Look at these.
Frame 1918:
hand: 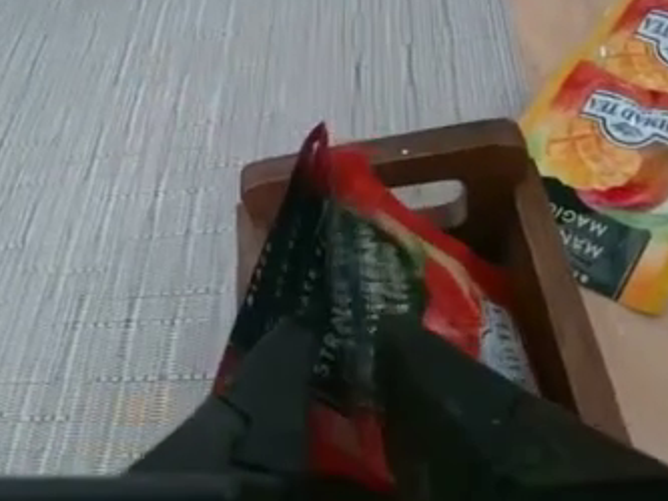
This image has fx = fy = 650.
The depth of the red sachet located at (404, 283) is 13.8cm.
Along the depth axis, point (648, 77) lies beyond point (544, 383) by 7.9cm.
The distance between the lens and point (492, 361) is 14.7cm.
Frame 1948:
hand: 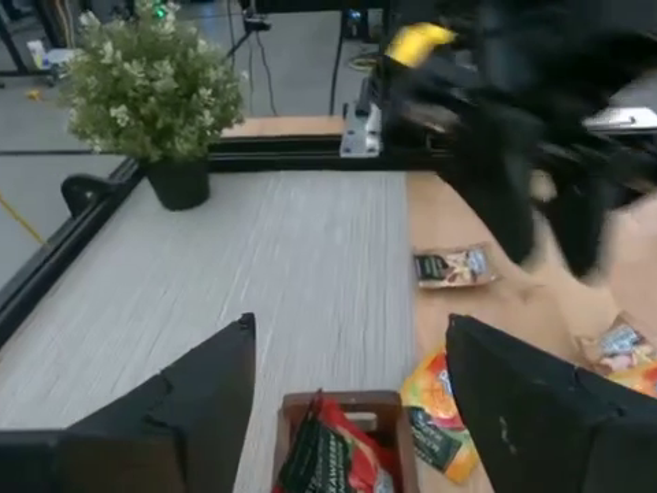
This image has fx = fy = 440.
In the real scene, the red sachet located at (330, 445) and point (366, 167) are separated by 41.4cm, point to point.
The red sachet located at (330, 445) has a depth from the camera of 22.6cm.
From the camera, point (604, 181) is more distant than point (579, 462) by 18.0cm.
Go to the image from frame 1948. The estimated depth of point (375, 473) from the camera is 24.4cm.
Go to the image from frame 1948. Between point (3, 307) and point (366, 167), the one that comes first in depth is point (3, 307).
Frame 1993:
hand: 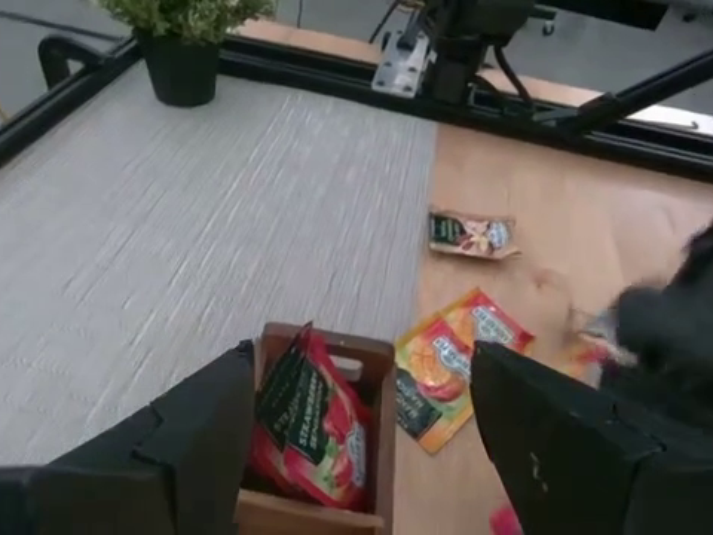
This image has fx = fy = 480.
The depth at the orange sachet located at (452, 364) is 31.9cm.
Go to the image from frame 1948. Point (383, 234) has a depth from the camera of 48.0cm.
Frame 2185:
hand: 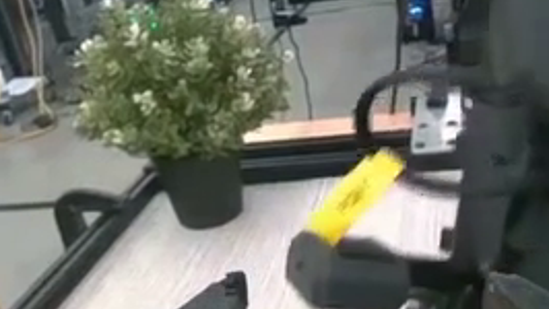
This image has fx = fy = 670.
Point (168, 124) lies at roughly 54.4cm from the camera.
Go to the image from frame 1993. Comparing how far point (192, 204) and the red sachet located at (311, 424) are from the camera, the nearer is the red sachet located at (311, 424).
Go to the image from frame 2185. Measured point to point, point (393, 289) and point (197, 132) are 34.1cm apart.
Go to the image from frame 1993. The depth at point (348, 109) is 54.4cm.
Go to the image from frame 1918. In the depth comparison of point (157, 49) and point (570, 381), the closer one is point (570, 381).
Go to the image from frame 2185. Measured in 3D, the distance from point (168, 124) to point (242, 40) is 9.7cm.
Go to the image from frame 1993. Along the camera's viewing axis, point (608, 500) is 6.6cm out.
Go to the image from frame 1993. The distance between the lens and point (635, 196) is 51.0cm.
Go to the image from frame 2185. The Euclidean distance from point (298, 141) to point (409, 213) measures 20.1cm.
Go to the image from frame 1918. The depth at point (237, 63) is 28.0cm.
